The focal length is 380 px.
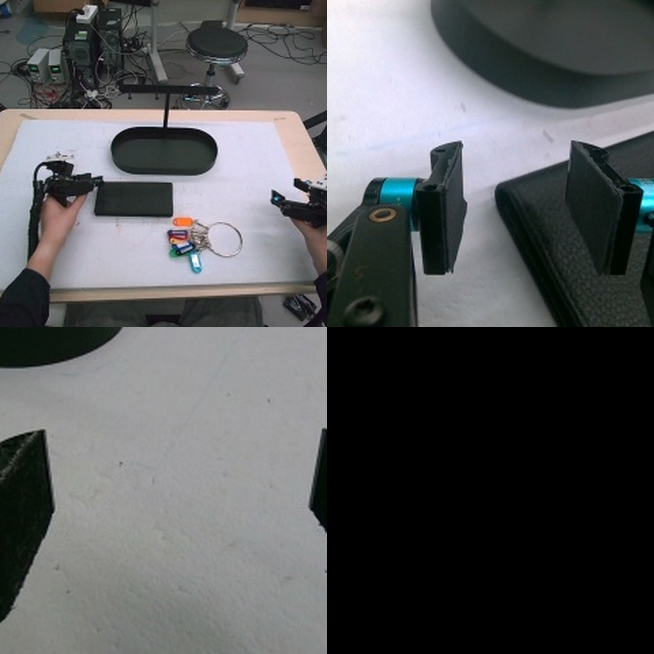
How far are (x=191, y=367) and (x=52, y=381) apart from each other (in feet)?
0.313

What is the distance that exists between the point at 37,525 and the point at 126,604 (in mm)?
68

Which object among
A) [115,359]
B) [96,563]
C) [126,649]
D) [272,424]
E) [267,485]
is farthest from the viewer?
[115,359]

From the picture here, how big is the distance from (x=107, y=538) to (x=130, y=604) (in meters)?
0.032

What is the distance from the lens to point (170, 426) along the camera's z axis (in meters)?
0.220

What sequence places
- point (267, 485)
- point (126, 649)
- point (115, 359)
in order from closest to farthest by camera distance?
1. point (126, 649)
2. point (267, 485)
3. point (115, 359)

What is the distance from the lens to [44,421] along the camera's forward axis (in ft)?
0.721

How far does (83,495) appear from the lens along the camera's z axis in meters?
0.186

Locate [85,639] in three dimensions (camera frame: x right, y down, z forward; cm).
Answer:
(-3.0, 5.6, 14.3)

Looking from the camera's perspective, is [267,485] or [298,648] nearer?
[298,648]

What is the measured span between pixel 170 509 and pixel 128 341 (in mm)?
160

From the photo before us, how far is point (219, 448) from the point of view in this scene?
209 millimetres

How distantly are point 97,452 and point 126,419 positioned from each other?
0.104 feet

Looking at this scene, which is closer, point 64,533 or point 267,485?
point 64,533

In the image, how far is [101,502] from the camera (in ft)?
0.603

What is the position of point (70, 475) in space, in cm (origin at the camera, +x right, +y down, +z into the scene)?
(-4.9, -0.8, 19.4)

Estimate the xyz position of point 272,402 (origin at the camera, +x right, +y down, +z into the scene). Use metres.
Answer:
(0.069, -0.056, 0.238)

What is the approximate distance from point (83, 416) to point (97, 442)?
25mm

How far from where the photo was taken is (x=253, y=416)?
0.750 feet

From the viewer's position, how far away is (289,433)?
220 millimetres

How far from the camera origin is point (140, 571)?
6.35 inches

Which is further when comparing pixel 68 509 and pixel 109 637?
pixel 68 509

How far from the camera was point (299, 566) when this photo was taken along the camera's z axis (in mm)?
166
